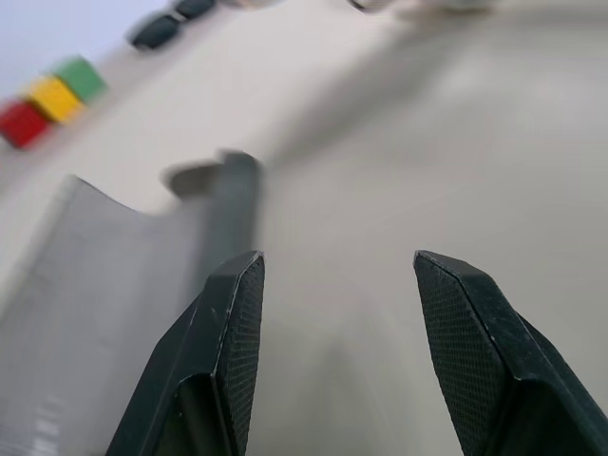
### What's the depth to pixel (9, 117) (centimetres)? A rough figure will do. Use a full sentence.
The depth of pixel (9, 117) is 42 cm.

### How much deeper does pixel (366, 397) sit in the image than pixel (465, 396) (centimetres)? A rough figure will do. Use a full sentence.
The depth of pixel (366, 397) exceeds that of pixel (465, 396) by 3 cm.

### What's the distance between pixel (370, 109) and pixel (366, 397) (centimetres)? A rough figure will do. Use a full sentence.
As the crow flies, pixel (370, 109) to pixel (366, 397) is 19 cm.

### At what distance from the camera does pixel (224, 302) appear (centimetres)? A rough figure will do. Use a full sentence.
Along the camera's viewing axis, pixel (224, 302) is 7 cm out.

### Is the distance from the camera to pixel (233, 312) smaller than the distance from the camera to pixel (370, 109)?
Yes.

